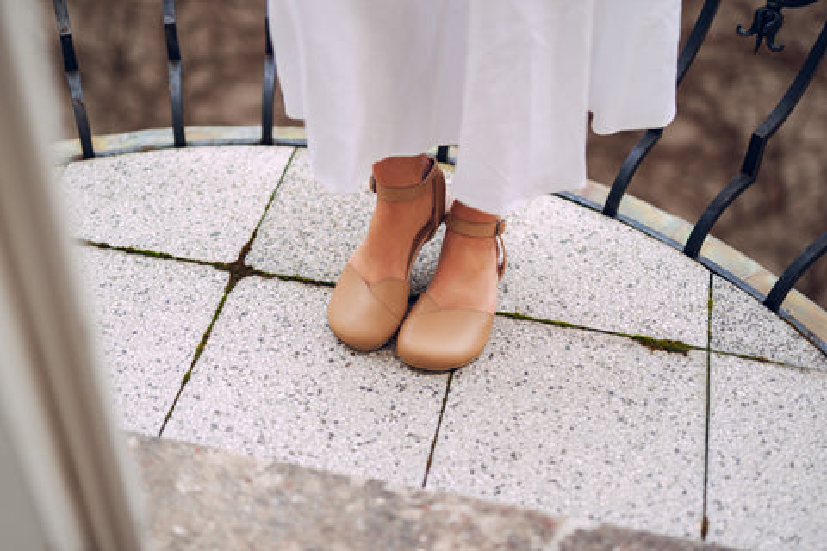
I'd like to know the distance between the beige leather sandal at pixel (x=390, y=295) and the speckled terrazzo tile at pixel (x=305, y=391). I need it in cm. Round it.
13 cm
How wide should I open the fingers to get around the speckled terrazzo tile at pixel (x=305, y=391), in cm? Round it.
23 cm
how far away is the speckled terrazzo tile at pixel (x=305, y=391) from the camera in this shot
I need it in cm. Round it.
104 cm
